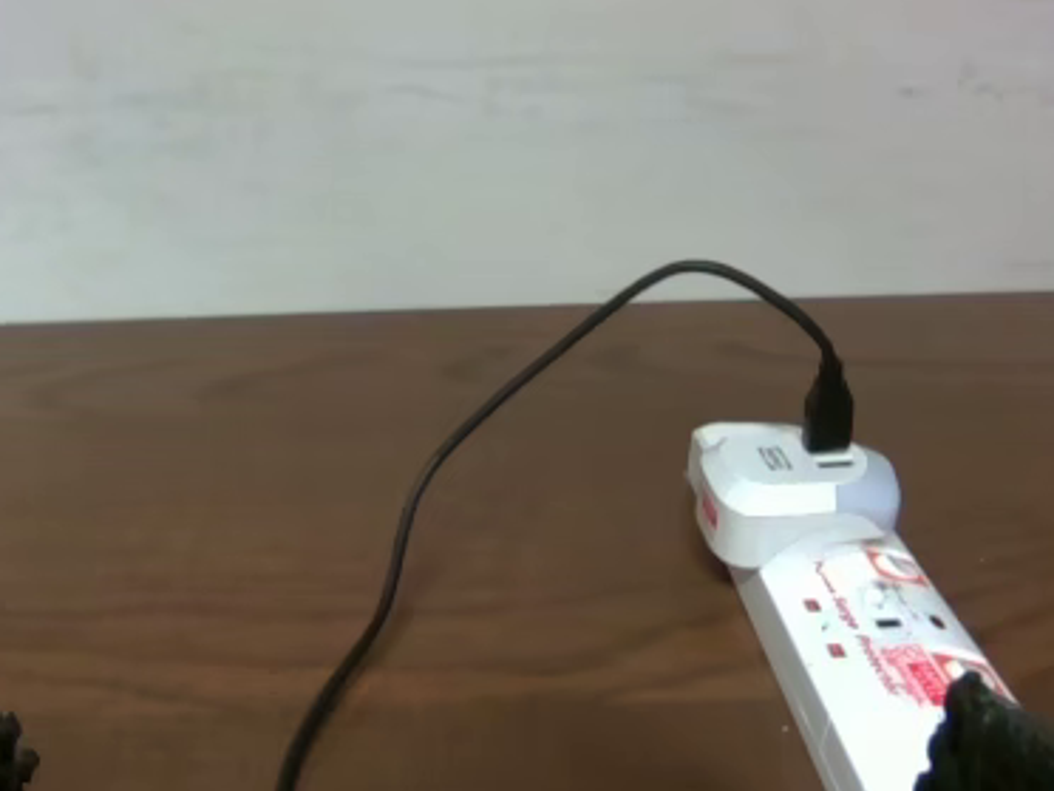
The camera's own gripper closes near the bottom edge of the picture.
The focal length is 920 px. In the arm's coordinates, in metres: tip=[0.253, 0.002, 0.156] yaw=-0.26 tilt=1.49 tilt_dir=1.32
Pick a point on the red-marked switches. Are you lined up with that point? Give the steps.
Red-marked switches: at (837, 647)
Where the gripper would land if it went straight down: below the image
Gap right in the image ~ 0.119 m
Gap up in the image ~ 0.168 m
Image right, in the arm's axes = (cos(yaw), sin(yaw)) = (cos(-0.26), sin(-0.26)) = (0.966, -0.257)
Image up, in the arm's axes = (-sin(yaw), cos(yaw)) = (0.257, 0.966)
Move = gap right * image right + gap up * image up = 0.119 * (0.966, -0.257) + 0.168 * (0.257, 0.966) = (0.158, 0.132) m
Target = tip + move = (0.253, 0.002) + (0.158, 0.132) = (0.411, 0.134) m
Distance to move = sqrt(0.158**2 + 0.132**2) = 0.206 m
Lined up (within 0.02 m)? 0.206 >= 0.02, so no
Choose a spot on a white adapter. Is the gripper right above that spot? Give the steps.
White adapter: at (794, 474)
Where the gripper would land if it went straight down: below the image
Gap right in the image ~ 0.116 m
Gap up in the image ~ 0.218 m
Image right, in the arm's axes = (cos(yaw), sin(yaw)) = (cos(-0.26), sin(-0.26)) = (0.966, -0.257)
Image up, in the arm's axes = (-sin(yaw), cos(yaw)) = (0.257, 0.966)
Move = gap right * image right + gap up * image up = 0.116 * (0.966, -0.257) + 0.218 * (0.257, 0.966) = (0.168, 0.181) m
Target = tip + move = (0.253, 0.002) + (0.168, 0.181) = (0.421, 0.183) m
Distance to move = sqrt(0.168**2 + 0.181**2) = 0.247 m
Lined up (within 0.02 m)? 0.247 >= 0.02, so no
